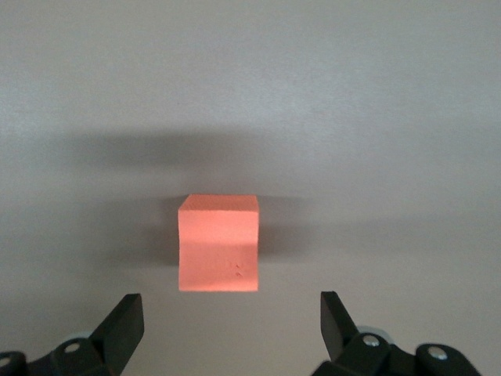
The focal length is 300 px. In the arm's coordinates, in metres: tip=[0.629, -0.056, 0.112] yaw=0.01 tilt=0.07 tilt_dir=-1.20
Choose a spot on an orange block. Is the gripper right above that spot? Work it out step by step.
Orange block: pixel (218, 244)
Where the gripper would land: (234, 256)
Error right in the picture ~ -0.011 m
Error up in the picture ~ 0.009 m
Picture right, in the arm's axes = (cos(yaw), sin(yaw)) = (cos(0.01), sin(0.01)) = (1.000, 0.010)
Picture up, in the arm's axes = (-sin(yaw), cos(yaw)) = (-0.010, 1.000)
Move = error right * picture right + error up * picture up = -0.011 * (1.000, 0.010) + 0.009 * (-0.010, 1.000) = (-0.011, 0.009) m
New position = tip + move = (0.629, -0.056) + (-0.011, 0.009) = (0.618, -0.047) m
Distance to move = sqrt((-0.011)**2 + 0.009**2) = 0.014 m
Lined up (within 0.02 m)? 0.014 < 0.02, so yes
